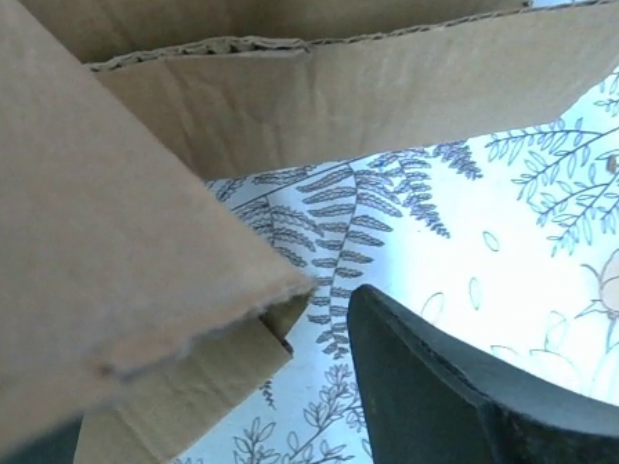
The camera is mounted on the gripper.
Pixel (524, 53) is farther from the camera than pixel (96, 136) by one inch.
